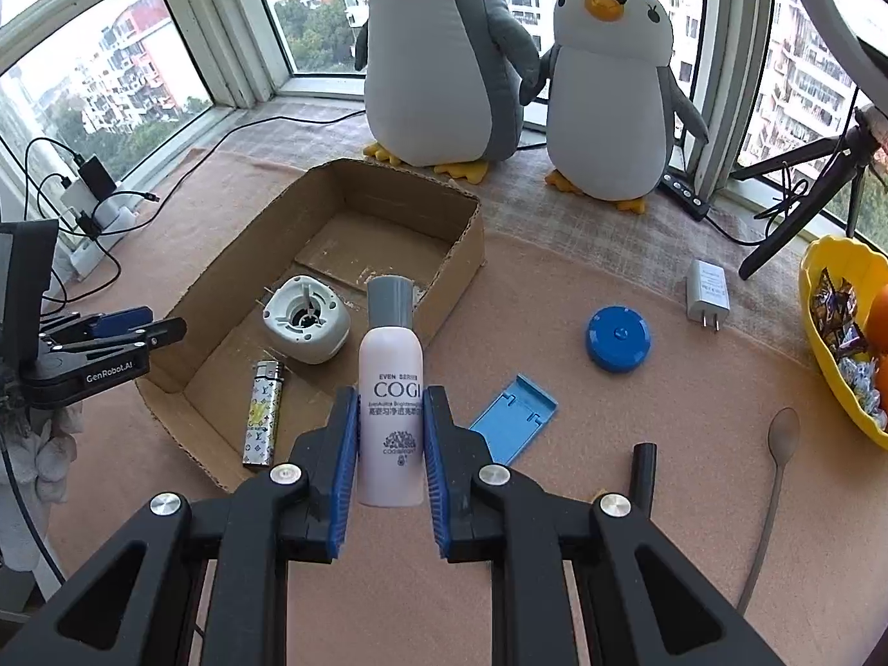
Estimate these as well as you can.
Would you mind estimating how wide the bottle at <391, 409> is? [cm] 2 centimetres
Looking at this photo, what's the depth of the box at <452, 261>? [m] 0.26 metres
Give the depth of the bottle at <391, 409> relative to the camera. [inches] 5 inches
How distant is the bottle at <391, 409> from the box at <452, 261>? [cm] 15 centimetres
